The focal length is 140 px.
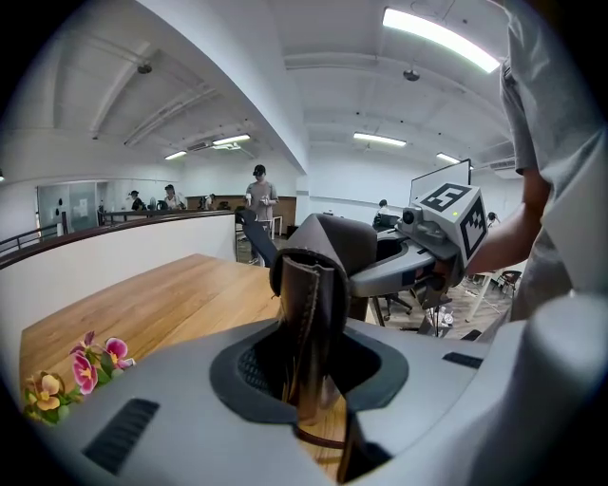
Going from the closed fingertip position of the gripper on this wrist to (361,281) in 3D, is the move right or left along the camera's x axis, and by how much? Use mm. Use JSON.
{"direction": "right", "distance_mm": 49}

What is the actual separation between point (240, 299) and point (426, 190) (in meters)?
2.199

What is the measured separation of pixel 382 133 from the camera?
2948mm

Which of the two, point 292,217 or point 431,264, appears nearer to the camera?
point 431,264

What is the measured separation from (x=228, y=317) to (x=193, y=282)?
0.950 feet

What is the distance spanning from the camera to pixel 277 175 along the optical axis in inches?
181.15

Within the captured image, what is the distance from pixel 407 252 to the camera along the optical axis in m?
0.142

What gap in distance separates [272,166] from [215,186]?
2448 mm

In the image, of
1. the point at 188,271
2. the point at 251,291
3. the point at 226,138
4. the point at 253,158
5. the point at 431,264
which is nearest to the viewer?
the point at 431,264

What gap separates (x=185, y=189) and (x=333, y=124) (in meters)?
6.403

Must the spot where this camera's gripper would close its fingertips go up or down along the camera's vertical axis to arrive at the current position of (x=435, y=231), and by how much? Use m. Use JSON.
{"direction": "up", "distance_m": 0.067}

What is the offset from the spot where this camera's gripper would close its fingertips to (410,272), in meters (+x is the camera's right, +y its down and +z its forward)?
(0.103, -0.023, 0.016)

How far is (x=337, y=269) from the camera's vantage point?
0.226 feet

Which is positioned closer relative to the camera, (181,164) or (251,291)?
(251,291)

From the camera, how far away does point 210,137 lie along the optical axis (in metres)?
3.616

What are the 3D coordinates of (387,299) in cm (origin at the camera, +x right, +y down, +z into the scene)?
(103.9, 70.4, 157.1)

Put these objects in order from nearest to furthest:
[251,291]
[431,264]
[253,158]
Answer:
[431,264], [251,291], [253,158]

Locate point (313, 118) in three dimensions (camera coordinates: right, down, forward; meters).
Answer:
(0.230, -3.115, 2.879)

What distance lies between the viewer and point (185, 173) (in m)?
4.911

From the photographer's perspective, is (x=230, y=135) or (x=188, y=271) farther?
(x=230, y=135)

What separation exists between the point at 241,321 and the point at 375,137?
384.5 cm

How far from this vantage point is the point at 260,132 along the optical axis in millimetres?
3595

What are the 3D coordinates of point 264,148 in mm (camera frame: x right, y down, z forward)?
(-1379, -3346, 4409)

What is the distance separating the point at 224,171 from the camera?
4708 millimetres

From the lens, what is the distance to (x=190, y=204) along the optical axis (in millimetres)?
5249

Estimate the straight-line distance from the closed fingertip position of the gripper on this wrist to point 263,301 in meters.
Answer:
0.418

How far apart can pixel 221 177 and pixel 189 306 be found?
19.265 feet
